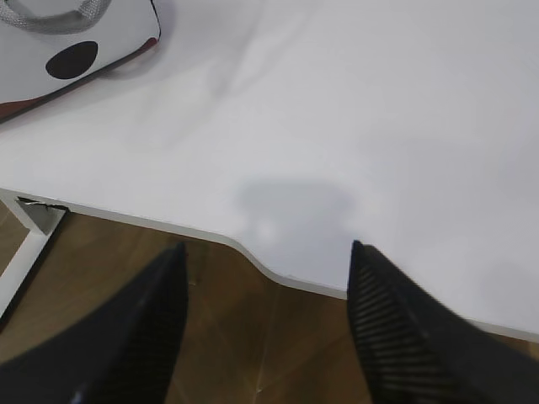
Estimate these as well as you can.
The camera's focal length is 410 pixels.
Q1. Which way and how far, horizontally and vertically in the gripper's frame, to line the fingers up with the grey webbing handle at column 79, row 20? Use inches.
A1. 5.4 in left; 2.3 in up

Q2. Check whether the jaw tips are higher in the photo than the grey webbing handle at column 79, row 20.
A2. no

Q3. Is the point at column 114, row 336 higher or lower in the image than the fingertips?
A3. lower

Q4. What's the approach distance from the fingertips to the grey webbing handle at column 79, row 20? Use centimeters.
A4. 24.0 cm

